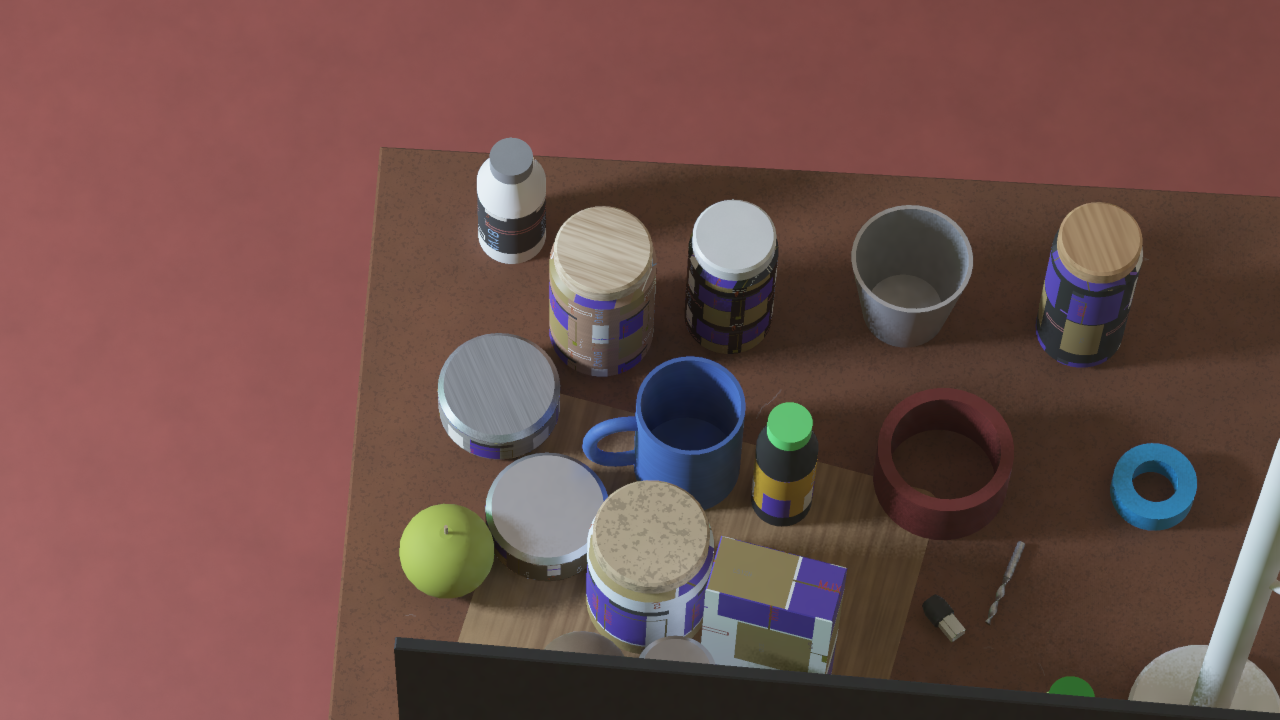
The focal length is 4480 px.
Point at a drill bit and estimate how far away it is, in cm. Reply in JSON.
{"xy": [1006, 579], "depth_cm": 307.7}
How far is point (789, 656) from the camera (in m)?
2.931
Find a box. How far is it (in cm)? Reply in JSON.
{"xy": [772, 609], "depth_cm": 287.2}
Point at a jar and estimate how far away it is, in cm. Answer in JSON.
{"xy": [1089, 285], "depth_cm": 304.6}
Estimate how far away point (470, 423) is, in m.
3.089
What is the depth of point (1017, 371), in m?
3.155
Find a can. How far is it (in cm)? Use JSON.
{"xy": [543, 515], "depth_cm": 305.8}
